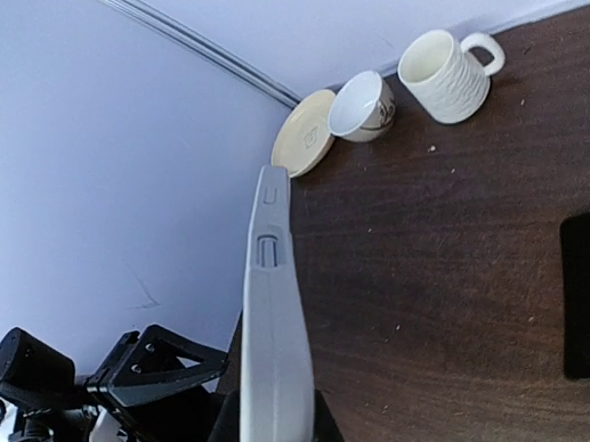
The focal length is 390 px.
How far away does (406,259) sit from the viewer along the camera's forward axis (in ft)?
1.511

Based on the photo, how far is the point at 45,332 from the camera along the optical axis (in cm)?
55.6

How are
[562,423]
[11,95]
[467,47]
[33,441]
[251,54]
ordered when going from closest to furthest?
[562,423]
[33,441]
[467,47]
[11,95]
[251,54]

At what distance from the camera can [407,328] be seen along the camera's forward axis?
0.418 meters

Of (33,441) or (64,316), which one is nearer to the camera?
(33,441)

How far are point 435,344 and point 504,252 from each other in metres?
0.120

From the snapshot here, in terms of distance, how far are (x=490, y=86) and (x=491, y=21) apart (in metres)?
0.126

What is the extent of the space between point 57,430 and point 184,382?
18.1cm

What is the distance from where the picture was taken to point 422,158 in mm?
500

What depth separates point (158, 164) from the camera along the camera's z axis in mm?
694

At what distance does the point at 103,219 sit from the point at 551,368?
2.235 feet

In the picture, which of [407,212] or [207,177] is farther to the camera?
[207,177]

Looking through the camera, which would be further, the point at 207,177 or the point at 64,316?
the point at 207,177

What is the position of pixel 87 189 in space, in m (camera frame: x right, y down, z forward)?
(-0.366, -0.053, 0.615)

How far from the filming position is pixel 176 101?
2.362 feet

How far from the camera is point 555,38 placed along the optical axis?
37.1cm

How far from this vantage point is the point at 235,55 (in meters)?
0.764

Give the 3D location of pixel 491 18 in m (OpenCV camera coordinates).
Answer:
(0.293, -0.291, 0.464)

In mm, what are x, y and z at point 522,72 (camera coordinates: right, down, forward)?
(288, -182, 405)

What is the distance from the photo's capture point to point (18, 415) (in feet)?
0.951

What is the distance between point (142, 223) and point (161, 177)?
0.317ft

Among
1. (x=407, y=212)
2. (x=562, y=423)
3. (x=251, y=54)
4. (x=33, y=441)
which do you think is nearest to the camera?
(x=562, y=423)

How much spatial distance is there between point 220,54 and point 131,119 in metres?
0.240
